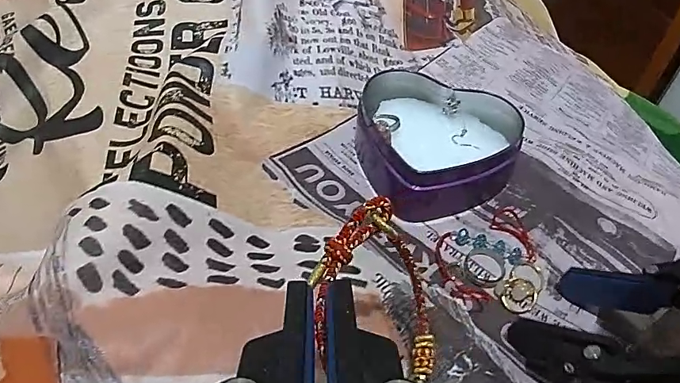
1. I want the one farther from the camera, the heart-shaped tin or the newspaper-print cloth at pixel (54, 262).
heart-shaped tin
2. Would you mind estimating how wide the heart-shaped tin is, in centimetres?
9.2
